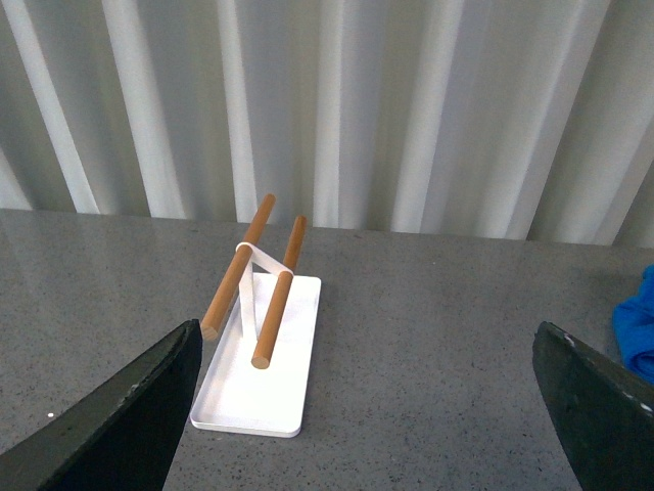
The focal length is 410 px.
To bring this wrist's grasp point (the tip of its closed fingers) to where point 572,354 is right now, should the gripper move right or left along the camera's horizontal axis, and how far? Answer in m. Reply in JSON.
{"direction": "right", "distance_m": 0.043}

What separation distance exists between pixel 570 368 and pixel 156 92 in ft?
2.160

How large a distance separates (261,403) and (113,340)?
20.3 centimetres

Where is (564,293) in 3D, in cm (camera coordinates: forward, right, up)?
(59.7, 35.1, -6.1)

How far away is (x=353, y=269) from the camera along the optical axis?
62.4 cm

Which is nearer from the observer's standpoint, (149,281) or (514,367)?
(514,367)

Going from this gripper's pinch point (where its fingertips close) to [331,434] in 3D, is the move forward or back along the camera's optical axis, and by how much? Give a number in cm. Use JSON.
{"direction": "forward", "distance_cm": 28.1}

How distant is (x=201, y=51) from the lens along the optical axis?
0.597 m

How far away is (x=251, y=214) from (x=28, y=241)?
364mm

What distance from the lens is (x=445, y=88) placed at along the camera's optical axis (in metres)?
0.579

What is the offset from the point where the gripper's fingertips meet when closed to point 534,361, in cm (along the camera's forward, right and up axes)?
(-0.2, 4.2, -0.6)

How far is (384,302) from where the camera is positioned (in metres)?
0.559

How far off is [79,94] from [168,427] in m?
0.713

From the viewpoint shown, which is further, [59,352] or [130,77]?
[130,77]

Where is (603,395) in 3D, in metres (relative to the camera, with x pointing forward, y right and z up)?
(0.077, 0.053, -0.028)

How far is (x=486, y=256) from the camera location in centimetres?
67.5

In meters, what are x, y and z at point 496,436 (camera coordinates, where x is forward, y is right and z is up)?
(0.389, 0.163, -0.178)

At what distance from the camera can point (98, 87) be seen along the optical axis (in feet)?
2.113

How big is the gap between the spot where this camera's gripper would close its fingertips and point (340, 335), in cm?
40.7

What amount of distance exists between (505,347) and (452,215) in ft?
0.968

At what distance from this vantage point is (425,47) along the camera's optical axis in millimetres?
563

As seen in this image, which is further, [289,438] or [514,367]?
[514,367]

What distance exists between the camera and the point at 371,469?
355 millimetres

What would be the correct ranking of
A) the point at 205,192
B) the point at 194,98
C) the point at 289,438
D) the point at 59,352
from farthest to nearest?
1. the point at 205,192
2. the point at 194,98
3. the point at 59,352
4. the point at 289,438

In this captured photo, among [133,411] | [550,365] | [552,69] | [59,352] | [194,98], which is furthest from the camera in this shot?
[194,98]

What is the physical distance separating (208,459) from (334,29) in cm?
53.0

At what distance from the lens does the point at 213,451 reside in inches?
14.32
